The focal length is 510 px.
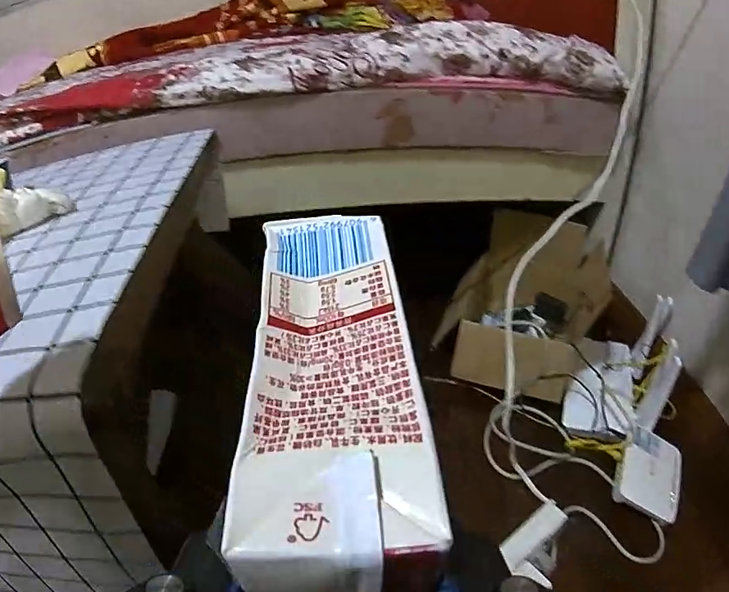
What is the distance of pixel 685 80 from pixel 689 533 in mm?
728

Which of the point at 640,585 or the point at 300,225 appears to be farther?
the point at 640,585

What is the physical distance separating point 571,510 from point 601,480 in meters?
0.080

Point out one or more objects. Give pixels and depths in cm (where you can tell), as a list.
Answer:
- cardboard box (520, 320)
- bed (332, 66): 72.0 cm

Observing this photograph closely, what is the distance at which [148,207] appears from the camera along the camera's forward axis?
413mm

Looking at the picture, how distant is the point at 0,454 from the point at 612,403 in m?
0.831

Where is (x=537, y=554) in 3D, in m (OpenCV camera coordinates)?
(0.215, 0.305, 0.526)

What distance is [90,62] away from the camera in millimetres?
1291

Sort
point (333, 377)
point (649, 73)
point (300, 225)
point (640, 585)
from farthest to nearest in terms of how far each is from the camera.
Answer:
point (649, 73) → point (640, 585) → point (300, 225) → point (333, 377)

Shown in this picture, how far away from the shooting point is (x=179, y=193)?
17.61 inches

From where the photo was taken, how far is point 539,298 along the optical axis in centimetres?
96.6

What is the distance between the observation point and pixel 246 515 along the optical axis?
0.252ft

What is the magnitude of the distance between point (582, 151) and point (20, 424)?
917 millimetres

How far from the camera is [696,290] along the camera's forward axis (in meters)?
0.738

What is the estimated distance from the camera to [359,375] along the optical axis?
0.336 ft

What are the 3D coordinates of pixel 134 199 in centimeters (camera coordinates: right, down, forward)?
(-21.5, -9.6, 43.6)

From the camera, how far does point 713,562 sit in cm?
52.5

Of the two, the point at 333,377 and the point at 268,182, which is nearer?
the point at 333,377
